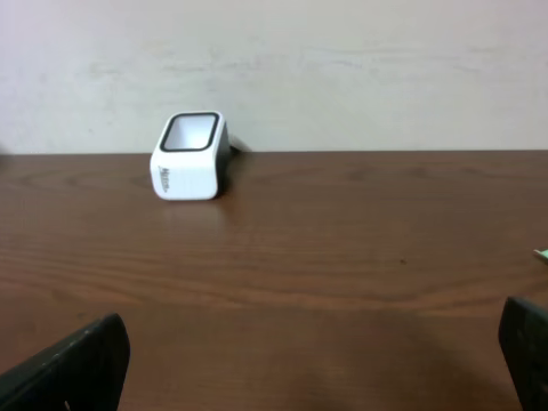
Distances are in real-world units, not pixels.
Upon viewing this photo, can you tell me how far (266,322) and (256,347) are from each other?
0.026 m

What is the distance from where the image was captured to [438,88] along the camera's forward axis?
1.735ft

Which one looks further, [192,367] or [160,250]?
[160,250]

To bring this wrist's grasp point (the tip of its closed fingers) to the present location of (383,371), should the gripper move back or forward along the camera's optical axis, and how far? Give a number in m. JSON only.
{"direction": "forward", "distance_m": 0.169}

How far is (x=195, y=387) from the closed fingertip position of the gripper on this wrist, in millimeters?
213

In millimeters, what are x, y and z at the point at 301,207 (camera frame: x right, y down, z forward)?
(37, 2, 471)

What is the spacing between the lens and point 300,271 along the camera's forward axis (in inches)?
14.50

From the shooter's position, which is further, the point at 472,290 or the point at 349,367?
the point at 472,290

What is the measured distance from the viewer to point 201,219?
1.545 ft

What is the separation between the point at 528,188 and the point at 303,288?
33.6 centimetres

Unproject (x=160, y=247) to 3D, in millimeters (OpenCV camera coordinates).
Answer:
(-127, 47, 429)

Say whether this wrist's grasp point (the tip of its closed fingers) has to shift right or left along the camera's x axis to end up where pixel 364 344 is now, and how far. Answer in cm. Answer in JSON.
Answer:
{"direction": "right", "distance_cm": 6.4}

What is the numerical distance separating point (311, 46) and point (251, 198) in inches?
9.44

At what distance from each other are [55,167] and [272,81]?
15.82 inches

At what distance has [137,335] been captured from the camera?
1.055 ft

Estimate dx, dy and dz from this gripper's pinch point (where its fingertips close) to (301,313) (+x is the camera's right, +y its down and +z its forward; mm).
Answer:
(17, 59, 226)

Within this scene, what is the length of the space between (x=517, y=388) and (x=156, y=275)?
350 millimetres

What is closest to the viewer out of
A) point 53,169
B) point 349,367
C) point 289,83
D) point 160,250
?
point 349,367

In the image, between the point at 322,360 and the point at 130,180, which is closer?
the point at 322,360

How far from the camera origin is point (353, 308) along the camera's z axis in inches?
12.51

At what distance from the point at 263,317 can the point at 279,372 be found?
5.5 cm

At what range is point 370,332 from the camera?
294 mm

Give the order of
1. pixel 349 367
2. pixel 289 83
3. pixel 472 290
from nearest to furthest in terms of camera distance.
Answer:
pixel 349 367
pixel 472 290
pixel 289 83

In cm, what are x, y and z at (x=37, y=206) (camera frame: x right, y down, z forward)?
(-33.1, 0.1, 54.5)

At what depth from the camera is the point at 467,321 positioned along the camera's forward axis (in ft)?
0.955

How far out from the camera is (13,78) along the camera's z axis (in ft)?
2.167

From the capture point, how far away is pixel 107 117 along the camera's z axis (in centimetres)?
66.2
